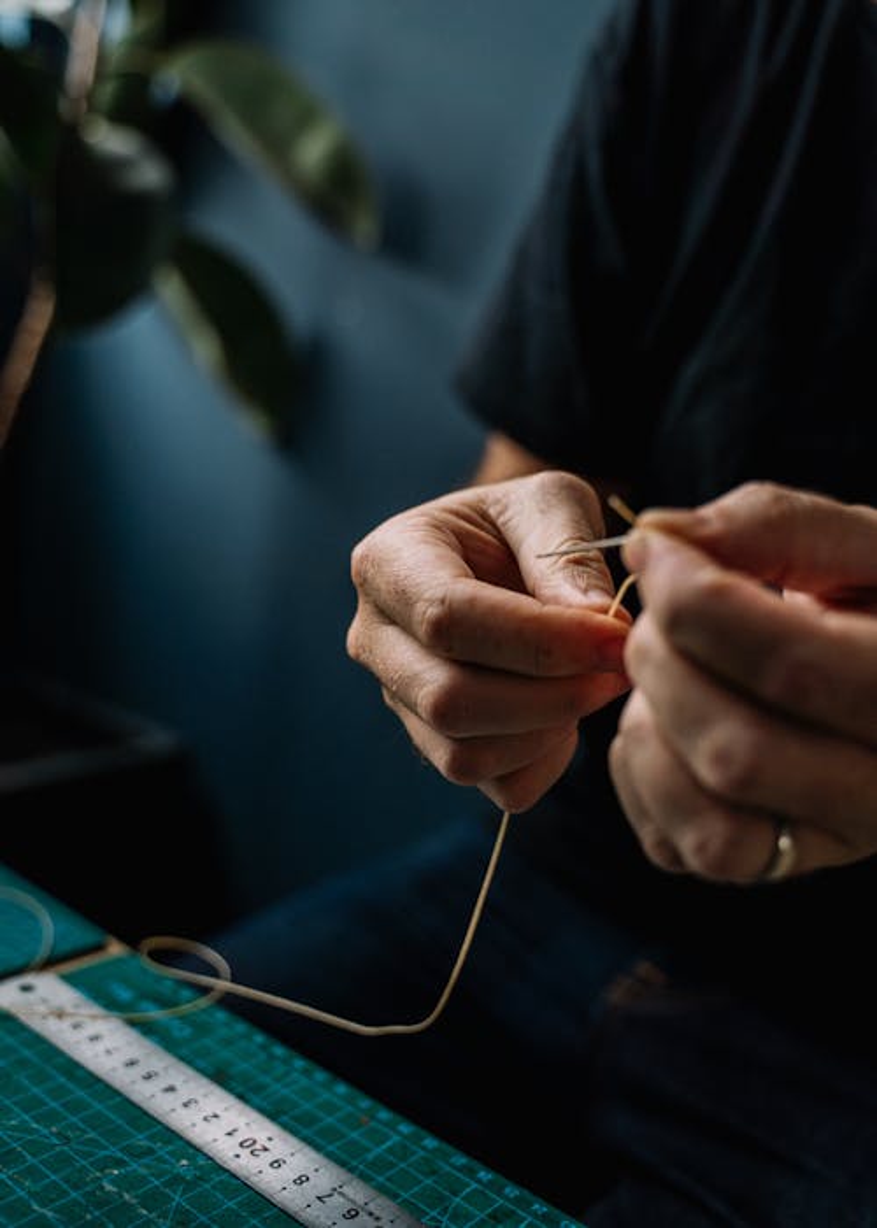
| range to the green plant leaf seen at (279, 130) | 81.0 centimeters. |
